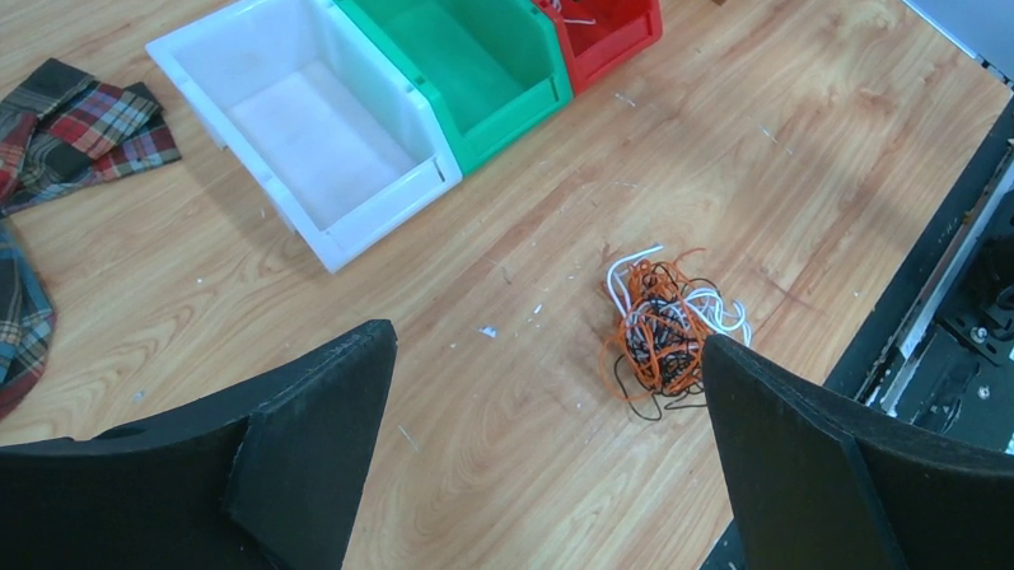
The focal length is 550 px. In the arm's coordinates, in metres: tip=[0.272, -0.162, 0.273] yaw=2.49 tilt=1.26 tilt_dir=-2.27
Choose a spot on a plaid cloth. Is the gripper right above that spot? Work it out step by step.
Plaid cloth: at (84, 131)
Going straight down, the gripper lands at: (490, 432)
Gap right in the picture ≈ -0.305 m
Gap up in the picture ≈ 0.190 m
Picture right, in the arm's axes = (cos(yaw), sin(yaw)) = (cos(2.49), sin(2.49)) = (-0.795, 0.606)
Picture up, in the arm's axes = (-sin(yaw), cos(yaw)) = (-0.606, -0.795)
Move = gap right × picture right + gap up × picture up = -0.305 × (-0.795, 0.606) + 0.190 × (-0.606, -0.795) = (0.127, -0.336) m
Target = tip + move = (0.272, -0.162) + (0.127, -0.336) = (0.399, -0.498) m
Distance to move = √(0.127² + (-0.336)²) = 0.359 m
Lined up (within 0.02 m)? 0.359 ≥ 0.02, so no
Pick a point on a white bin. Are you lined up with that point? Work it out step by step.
White bin: at (302, 98)
Going straight down, the gripper lands at: (490, 432)
Gap right in the picture ≈ -0.171 m
Gap up in the picture ≈ 0.252 m
Picture right, in the arm's axes = (cos(yaw), sin(yaw)) = (cos(2.49), sin(2.49)) = (-0.795, 0.606)
Picture up, in the arm's axes = (-sin(yaw), cos(yaw)) = (-0.606, -0.795)
Move = gap right × picture right + gap up × picture up = -0.171 × (-0.795, 0.606) + 0.252 × (-0.606, -0.795) = (-0.017, -0.304) m
Target = tip + move = (0.272, -0.162) + (-0.017, -0.304) = (0.255, -0.466) m
Distance to move = √((-0.017)² + (-0.304)²) = 0.304 m
Lined up (within 0.02 m)? 0.304 ≥ 0.02, so no
